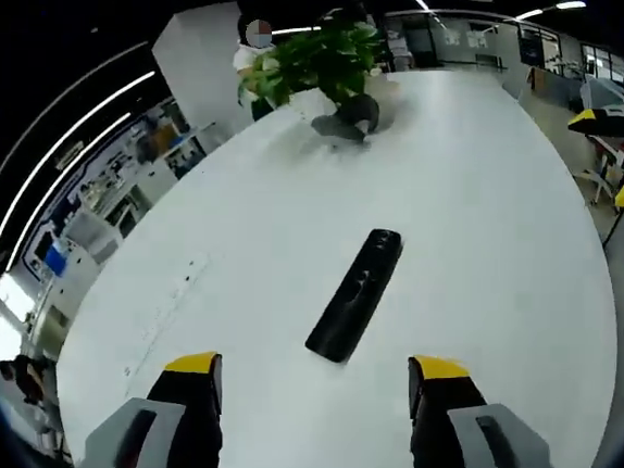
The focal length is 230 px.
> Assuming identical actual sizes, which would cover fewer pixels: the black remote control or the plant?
the plant
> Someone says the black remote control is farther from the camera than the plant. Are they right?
no
